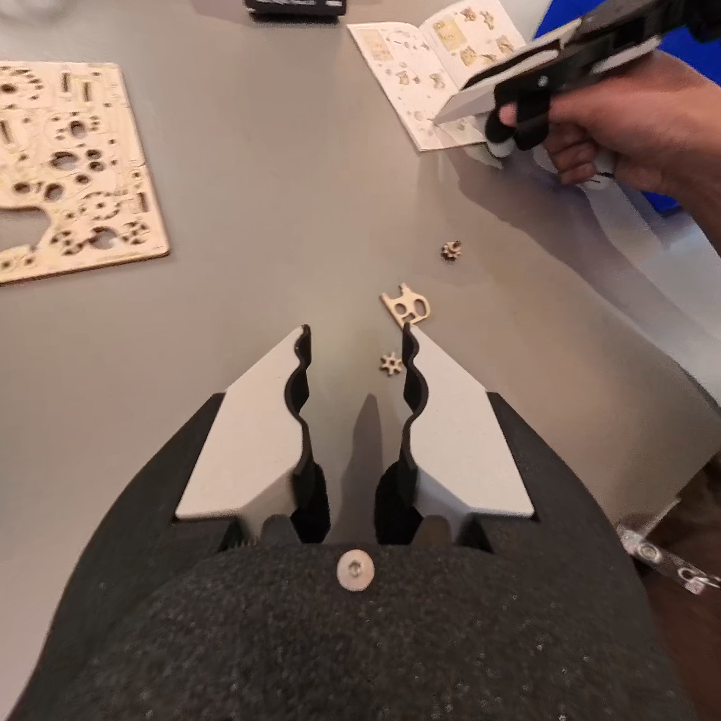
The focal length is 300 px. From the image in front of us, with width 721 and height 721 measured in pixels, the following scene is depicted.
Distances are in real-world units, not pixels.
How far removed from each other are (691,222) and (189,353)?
20.44 inches

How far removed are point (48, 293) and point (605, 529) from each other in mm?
257

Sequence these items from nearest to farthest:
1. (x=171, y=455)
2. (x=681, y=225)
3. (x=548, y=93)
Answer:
(x=171, y=455) < (x=548, y=93) < (x=681, y=225)

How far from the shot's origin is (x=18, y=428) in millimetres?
147

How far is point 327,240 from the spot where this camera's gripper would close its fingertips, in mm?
104

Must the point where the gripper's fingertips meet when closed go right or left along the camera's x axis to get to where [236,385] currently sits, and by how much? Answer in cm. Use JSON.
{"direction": "left", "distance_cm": 4.0}

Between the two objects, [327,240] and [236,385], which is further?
[327,240]

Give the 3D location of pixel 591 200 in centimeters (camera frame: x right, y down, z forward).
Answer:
(23.6, -16.3, 30.9)

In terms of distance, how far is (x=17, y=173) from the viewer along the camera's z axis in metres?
0.18

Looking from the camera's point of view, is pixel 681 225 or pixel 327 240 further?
pixel 681 225

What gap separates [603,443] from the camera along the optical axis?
0.22 m

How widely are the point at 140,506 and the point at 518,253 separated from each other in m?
0.30

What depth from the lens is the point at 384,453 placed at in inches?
7.25

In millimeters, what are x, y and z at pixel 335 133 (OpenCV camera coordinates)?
(-21, -192, 256)

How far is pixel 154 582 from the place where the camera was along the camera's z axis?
0.05 meters

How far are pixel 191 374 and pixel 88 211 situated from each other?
121 mm

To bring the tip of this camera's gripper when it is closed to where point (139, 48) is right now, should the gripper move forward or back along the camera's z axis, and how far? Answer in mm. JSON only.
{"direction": "forward", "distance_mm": 83}

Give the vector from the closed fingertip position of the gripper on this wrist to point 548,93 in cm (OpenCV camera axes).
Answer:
(14.0, -18.5, 7.3)

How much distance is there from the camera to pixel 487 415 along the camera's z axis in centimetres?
8.6

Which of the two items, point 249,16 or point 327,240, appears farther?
point 249,16

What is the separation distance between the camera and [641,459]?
0.739 ft

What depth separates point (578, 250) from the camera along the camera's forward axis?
0.28 meters

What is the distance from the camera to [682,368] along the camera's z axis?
26.4 centimetres

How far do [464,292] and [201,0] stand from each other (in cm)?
34.7

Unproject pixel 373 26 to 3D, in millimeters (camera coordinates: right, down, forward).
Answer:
(13, -346, 313)

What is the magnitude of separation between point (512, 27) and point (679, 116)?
0.24m

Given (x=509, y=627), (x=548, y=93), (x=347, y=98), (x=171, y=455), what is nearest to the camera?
(x=509, y=627)
